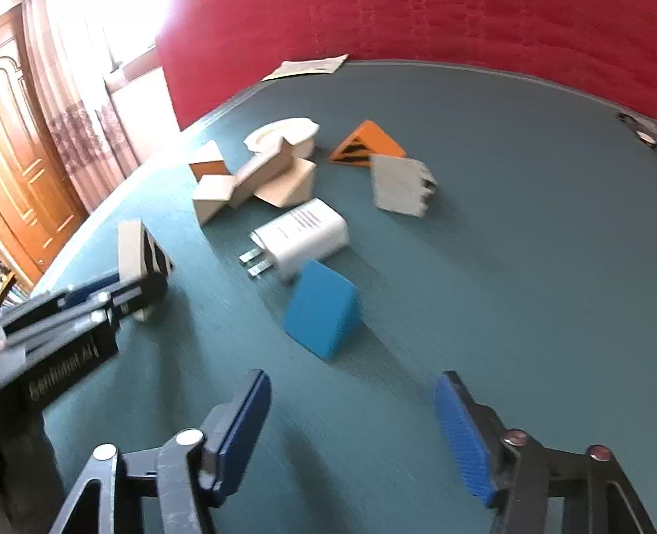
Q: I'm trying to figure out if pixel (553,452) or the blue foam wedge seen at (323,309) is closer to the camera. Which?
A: Pixel (553,452)
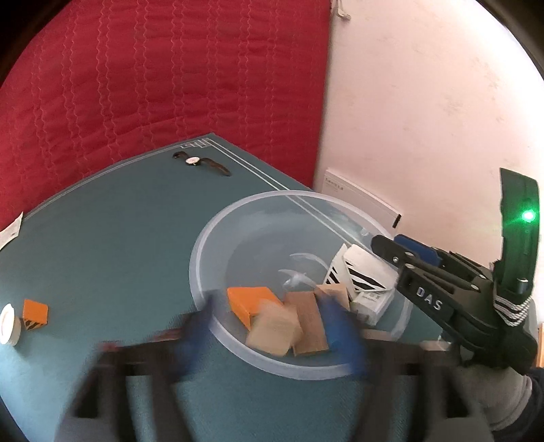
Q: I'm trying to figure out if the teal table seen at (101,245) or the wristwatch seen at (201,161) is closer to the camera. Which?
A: The teal table
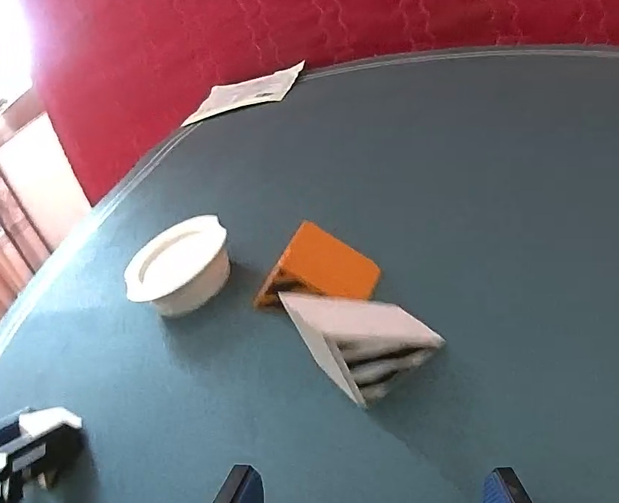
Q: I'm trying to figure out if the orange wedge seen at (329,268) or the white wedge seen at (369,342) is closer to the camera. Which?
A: The white wedge
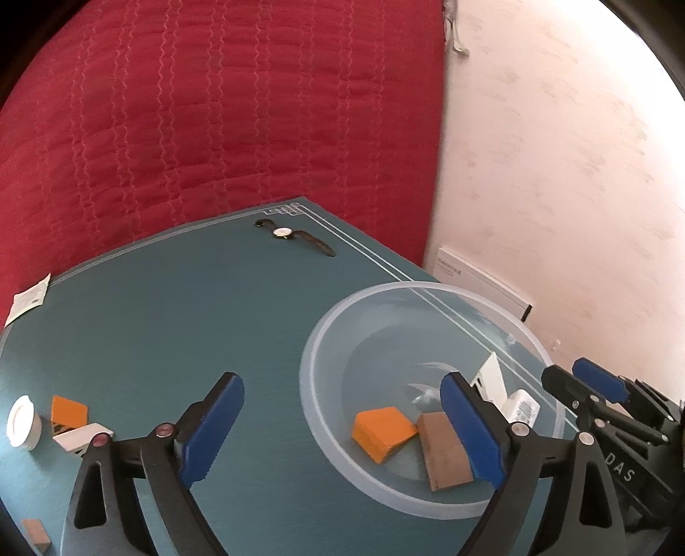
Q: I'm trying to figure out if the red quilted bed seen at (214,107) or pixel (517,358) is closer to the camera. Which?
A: Pixel (517,358)
